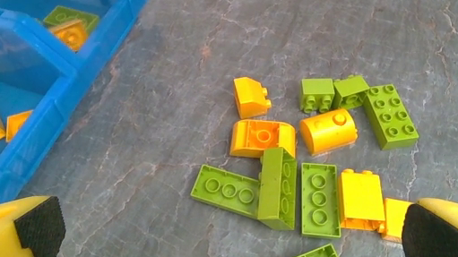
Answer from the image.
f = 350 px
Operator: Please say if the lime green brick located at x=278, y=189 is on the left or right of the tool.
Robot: right
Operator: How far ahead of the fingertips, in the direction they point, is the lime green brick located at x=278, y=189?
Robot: 15.5 centimeters
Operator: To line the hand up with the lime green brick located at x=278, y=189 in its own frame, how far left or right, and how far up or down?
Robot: 3.7 centimeters right, 13.4 centimeters down
